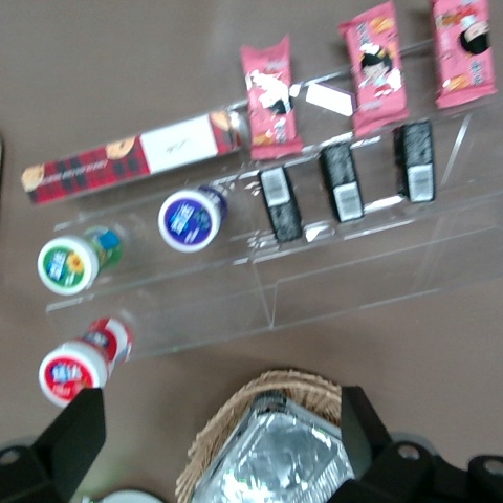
how much further does the gripper need to advance to be level with the silver foil container at pixel (x=278, y=461)
Report lengths in mm. Close to 347 millimetres.
Vertically, in the gripper's view, how far is the silver foil container at pixel (x=278, y=461) from the jaws' center line (mm)? Jog 272 millimetres down.
sideways move needed to align with the silver foil container at pixel (x=278, y=461) (mm)? Around 43 millimetres right.
